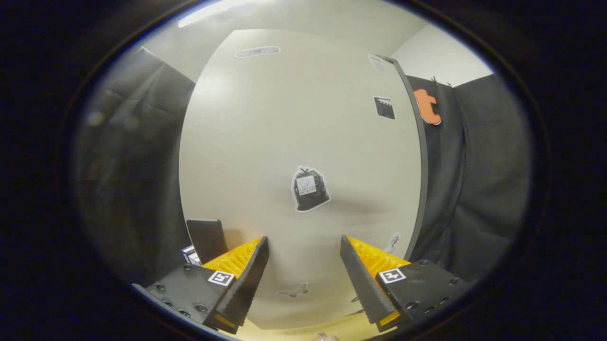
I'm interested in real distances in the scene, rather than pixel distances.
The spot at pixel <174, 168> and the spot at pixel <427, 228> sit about 60.0 in from each other.
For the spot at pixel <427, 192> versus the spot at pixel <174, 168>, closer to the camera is the spot at pixel <174, 168>.
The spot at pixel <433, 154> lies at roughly 26.9 in from the camera.
